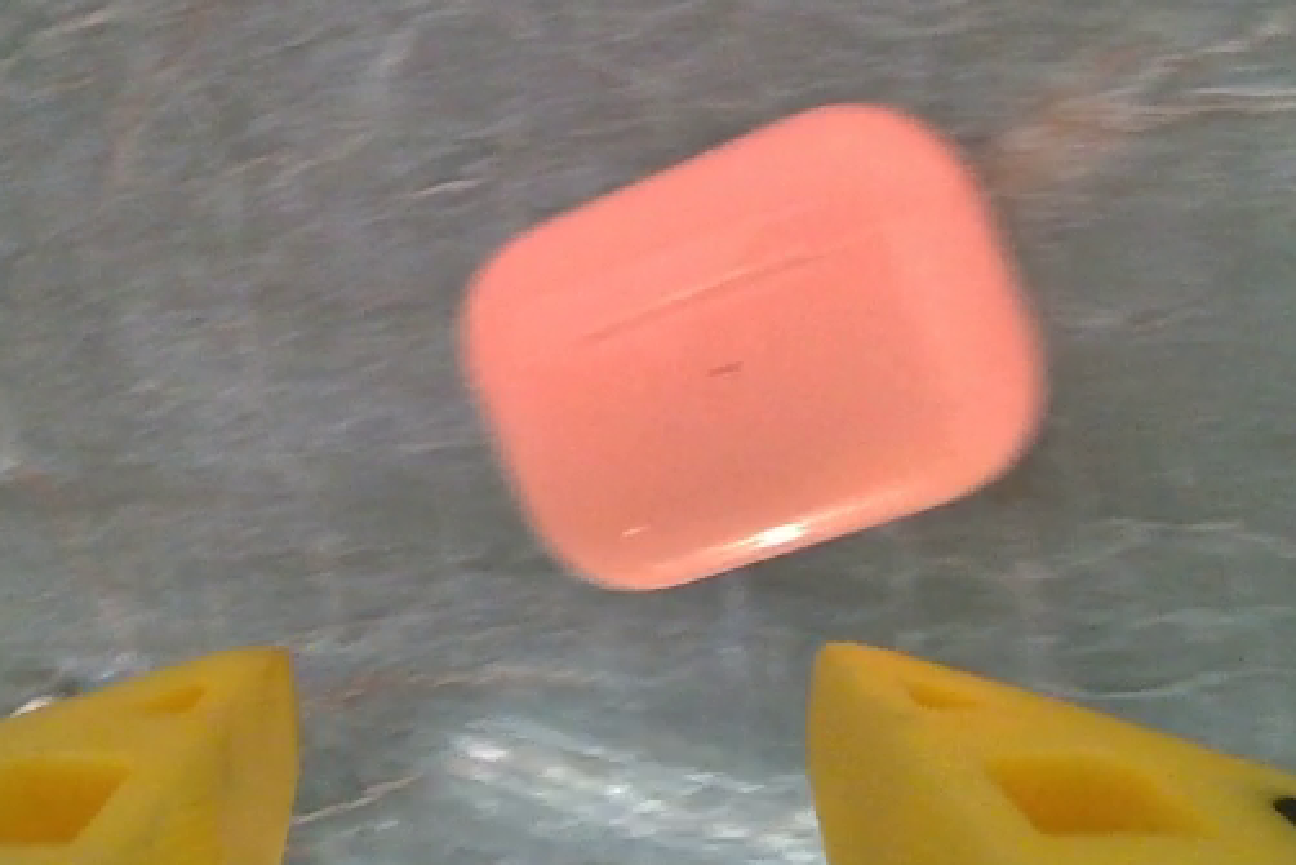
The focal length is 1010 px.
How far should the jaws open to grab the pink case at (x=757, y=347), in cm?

about 6.0 cm

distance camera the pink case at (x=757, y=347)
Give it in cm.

about 10.5 cm

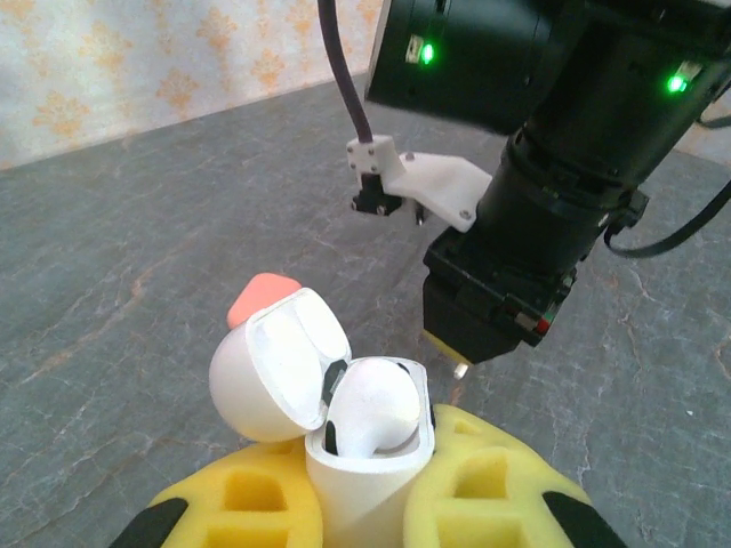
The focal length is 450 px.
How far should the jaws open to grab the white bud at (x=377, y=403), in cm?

about 1.5 cm

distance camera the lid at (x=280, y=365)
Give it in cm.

about 7.2 cm

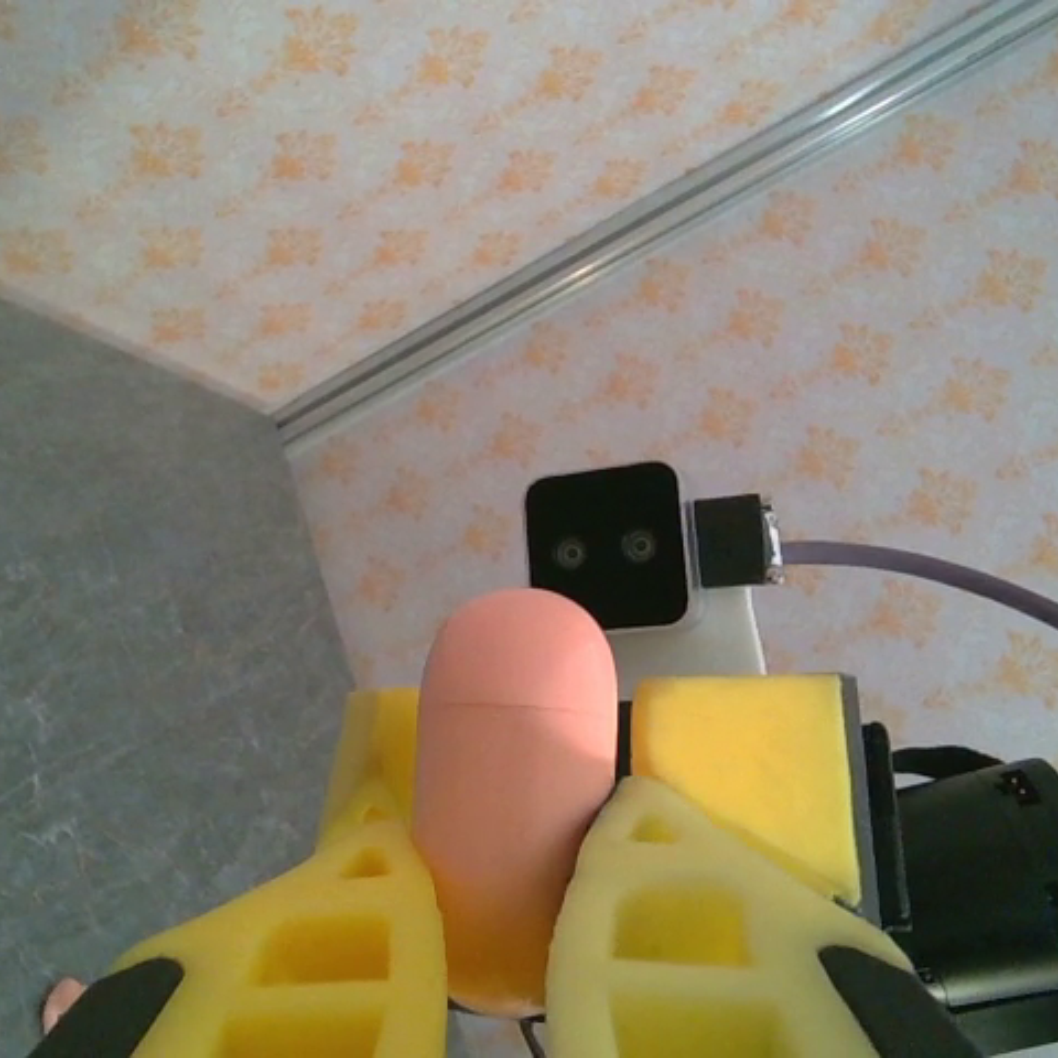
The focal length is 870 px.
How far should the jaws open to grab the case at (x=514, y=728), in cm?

about 1.8 cm

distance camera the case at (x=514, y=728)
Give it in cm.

about 8.4 cm

